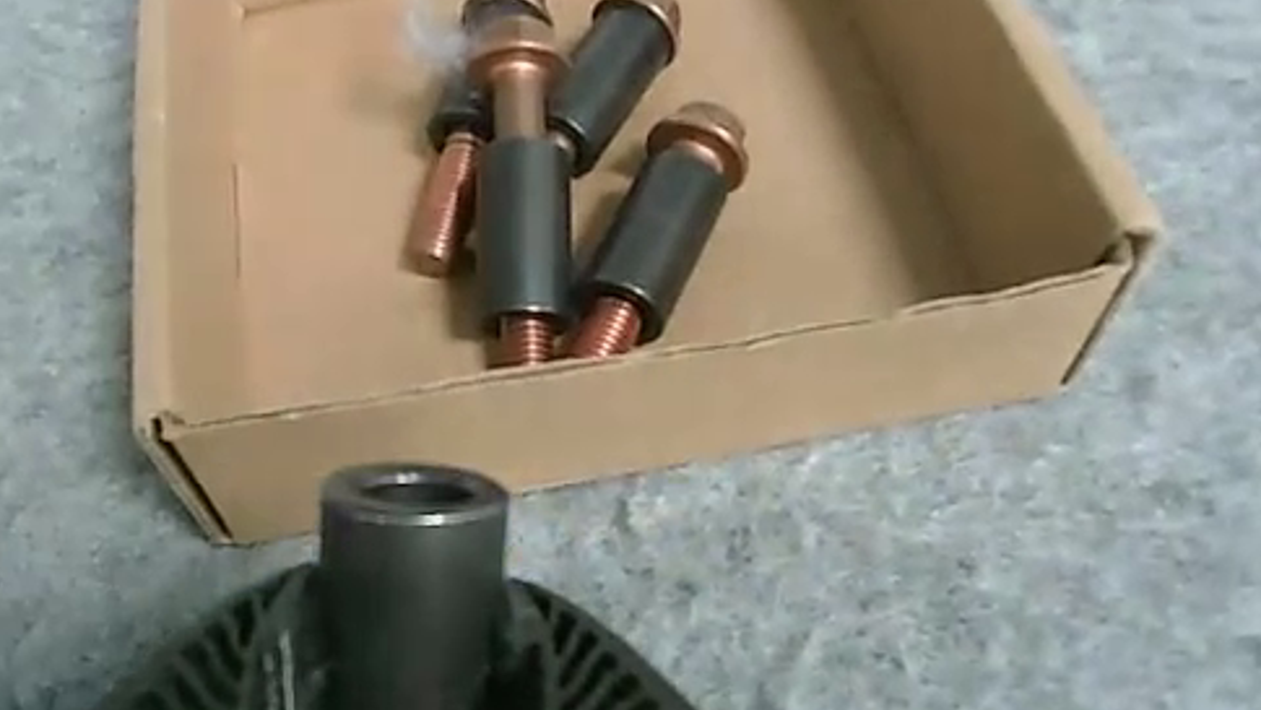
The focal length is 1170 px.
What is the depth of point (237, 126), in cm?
27.1
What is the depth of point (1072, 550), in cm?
19.0
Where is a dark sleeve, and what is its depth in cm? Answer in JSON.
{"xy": [409, 654], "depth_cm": 11.7}
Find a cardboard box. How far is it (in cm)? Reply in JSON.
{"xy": [648, 420], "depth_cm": 19.3}
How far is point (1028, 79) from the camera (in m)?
0.20
